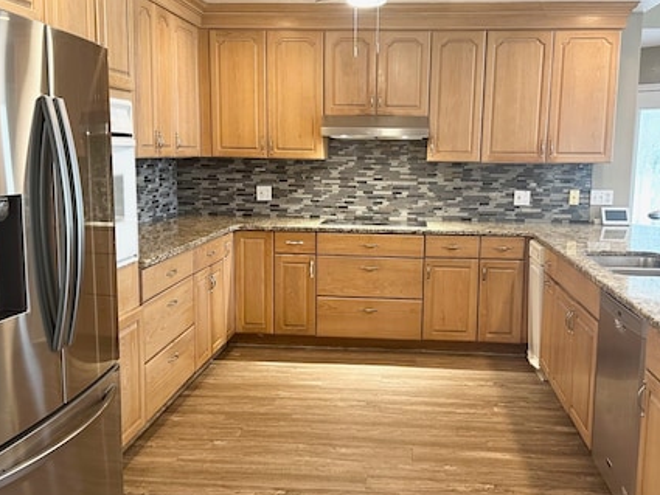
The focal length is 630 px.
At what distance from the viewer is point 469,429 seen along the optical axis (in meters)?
3.21

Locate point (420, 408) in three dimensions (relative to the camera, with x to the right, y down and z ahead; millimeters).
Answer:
(502, 896, 3474)

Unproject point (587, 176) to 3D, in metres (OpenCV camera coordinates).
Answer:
(1.92, -0.53, 4.61)

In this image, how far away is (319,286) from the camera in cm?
441

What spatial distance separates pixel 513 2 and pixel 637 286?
8.30 feet

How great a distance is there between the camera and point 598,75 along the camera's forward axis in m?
4.25

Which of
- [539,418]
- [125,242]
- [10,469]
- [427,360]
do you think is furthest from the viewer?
[427,360]

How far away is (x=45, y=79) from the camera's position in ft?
5.55

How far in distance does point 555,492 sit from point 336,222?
8.31ft

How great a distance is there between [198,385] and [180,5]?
7.93 ft

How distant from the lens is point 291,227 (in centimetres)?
438

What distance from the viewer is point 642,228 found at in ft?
13.7

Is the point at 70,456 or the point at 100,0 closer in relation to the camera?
the point at 70,456

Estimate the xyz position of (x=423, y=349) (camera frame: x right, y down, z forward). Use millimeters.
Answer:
(674, 739, 4511)

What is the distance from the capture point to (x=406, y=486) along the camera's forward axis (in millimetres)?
2672

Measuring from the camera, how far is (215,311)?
13.3ft

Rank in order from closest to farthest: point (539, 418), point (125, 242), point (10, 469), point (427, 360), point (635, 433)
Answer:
point (10, 469) < point (635, 433) < point (125, 242) < point (539, 418) < point (427, 360)

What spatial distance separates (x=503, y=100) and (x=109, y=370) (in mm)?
3271

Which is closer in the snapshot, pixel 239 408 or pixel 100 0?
pixel 100 0

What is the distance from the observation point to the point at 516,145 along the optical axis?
14.3ft

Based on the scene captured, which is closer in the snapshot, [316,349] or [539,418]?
[539,418]

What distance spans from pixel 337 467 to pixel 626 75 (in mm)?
3412

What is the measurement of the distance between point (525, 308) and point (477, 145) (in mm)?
1186
